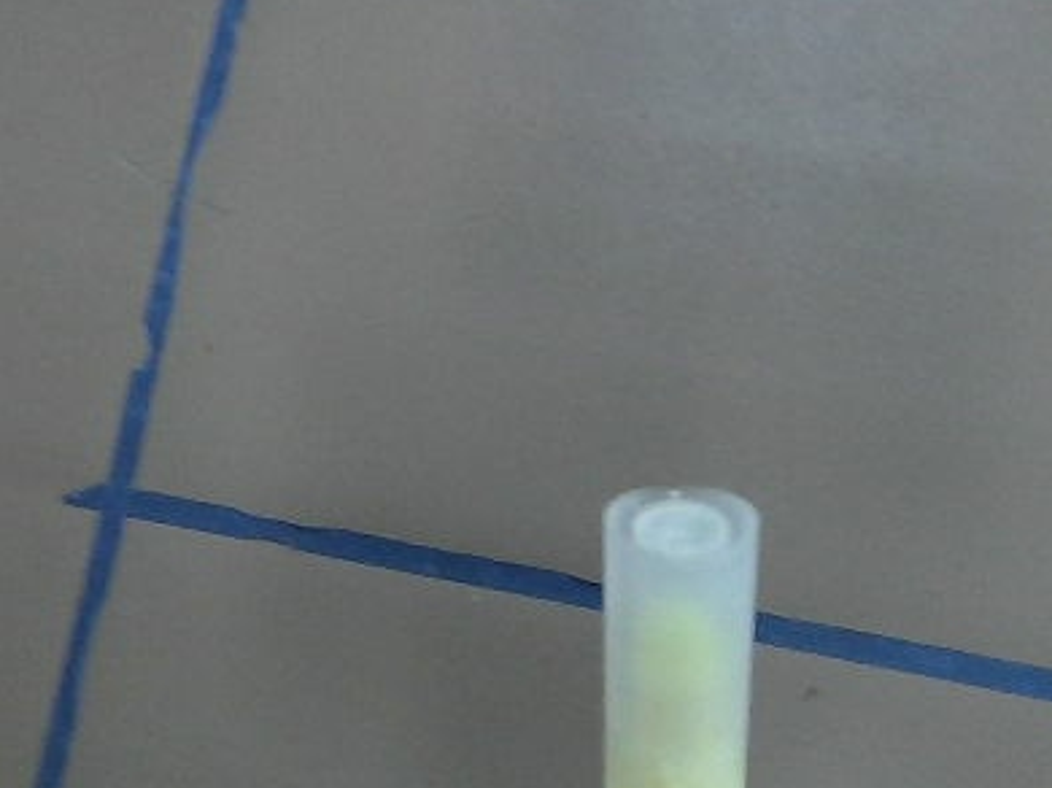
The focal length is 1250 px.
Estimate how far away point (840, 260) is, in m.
0.415
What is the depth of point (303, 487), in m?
0.419
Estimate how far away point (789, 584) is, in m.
0.402
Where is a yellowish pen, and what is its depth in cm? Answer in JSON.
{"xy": [681, 546], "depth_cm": 18.2}
